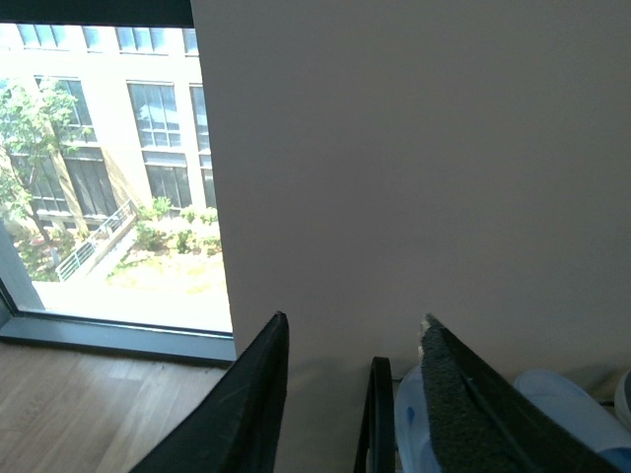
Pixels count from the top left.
| distance from camera to the spot at pixel <454, 368> | 0.08 m |
| deeper of the spot at pixel <178, 337> and the spot at pixel <502, 193> | The spot at pixel <178, 337> |
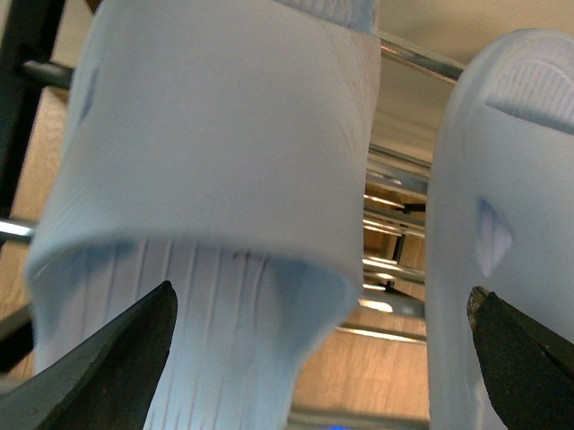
| distance from camera to the spot at pixel <471, 202> | 0.14 m |
